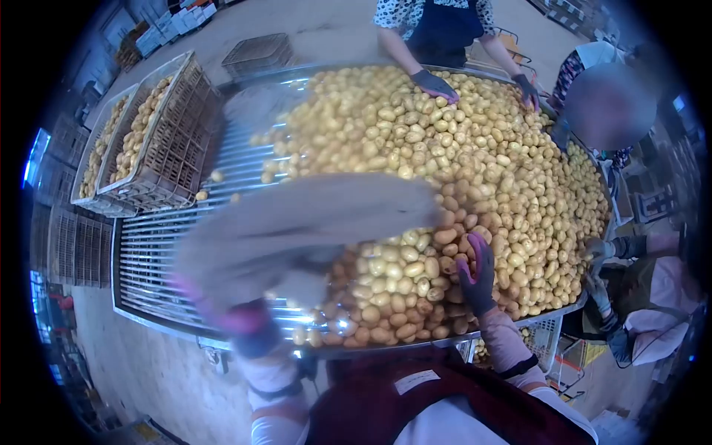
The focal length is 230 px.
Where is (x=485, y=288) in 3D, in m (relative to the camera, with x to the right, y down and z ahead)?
(0.237, 0.123, 0.410)

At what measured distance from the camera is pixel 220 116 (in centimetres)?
63.6

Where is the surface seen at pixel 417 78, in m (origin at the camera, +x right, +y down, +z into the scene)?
(0.165, -0.504, 0.637)

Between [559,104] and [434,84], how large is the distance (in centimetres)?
67.5

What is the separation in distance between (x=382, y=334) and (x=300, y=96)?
0.758 meters

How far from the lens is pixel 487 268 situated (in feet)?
1.364

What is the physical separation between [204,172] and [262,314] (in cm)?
70.0

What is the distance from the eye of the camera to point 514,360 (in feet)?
1.022

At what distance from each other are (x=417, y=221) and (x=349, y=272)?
242mm

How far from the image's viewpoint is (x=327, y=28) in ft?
5.168

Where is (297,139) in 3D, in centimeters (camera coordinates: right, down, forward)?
(-21.4, -26.6, 62.7)

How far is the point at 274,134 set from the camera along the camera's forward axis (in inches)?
24.88

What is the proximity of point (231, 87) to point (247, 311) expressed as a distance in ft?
2.910

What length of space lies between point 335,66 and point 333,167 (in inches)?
17.51

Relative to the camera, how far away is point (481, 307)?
410mm

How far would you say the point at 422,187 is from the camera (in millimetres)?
397

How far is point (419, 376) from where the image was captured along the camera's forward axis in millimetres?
278

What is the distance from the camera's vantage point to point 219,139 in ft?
2.094
